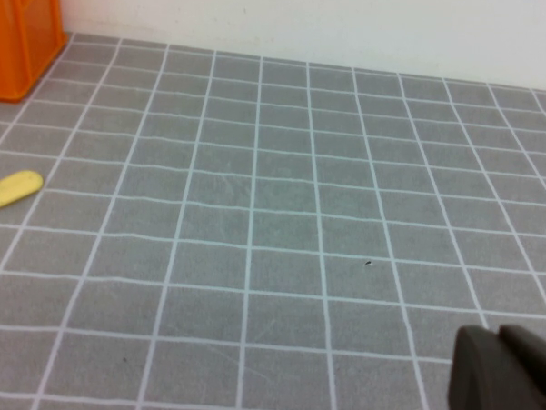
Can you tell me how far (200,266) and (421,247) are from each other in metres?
0.169

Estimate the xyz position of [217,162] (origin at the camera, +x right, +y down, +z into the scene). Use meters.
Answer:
(-0.048, -0.037, 0.473)

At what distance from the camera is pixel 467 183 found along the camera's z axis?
19.46 inches

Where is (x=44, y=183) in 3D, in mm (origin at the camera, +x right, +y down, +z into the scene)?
(-173, -16, 421)

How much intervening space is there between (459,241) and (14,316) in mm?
316

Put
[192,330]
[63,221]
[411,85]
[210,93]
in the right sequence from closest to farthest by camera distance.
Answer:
[192,330], [63,221], [210,93], [411,85]

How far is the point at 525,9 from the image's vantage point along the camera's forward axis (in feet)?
2.009

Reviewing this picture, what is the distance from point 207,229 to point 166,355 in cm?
11.2

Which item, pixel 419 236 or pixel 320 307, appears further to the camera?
pixel 419 236

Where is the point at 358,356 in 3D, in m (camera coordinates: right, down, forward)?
(0.052, 0.092, 0.334)

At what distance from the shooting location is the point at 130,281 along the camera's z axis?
1.173 feet

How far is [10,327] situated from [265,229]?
0.181 metres

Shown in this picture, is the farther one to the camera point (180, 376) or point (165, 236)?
point (165, 236)

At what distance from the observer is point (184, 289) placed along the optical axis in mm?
357

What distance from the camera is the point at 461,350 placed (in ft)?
0.355

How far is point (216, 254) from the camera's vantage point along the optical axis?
386 millimetres

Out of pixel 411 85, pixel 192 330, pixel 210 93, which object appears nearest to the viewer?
pixel 192 330

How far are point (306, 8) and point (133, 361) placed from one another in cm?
44.5

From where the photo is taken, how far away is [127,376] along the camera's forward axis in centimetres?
30.5

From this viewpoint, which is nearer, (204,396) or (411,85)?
(204,396)

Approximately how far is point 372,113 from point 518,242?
0.679 ft

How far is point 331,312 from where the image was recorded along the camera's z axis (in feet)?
1.173

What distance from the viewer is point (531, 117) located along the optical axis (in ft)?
2.002
